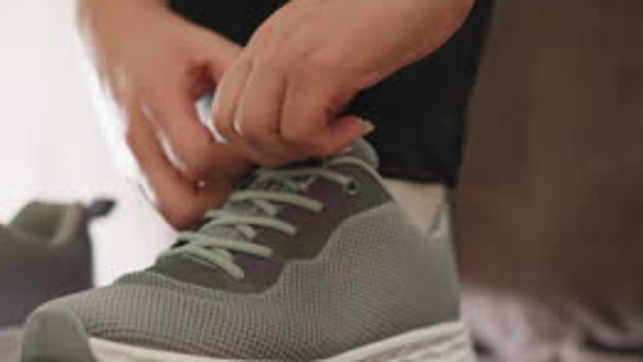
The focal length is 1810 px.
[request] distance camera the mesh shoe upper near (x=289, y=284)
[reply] 105cm.
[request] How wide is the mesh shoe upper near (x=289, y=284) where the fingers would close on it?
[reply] 9cm.
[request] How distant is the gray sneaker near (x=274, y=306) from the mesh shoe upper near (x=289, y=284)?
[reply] 2cm.
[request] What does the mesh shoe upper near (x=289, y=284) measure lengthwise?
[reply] 24cm.
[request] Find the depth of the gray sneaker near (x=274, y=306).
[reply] 103cm.
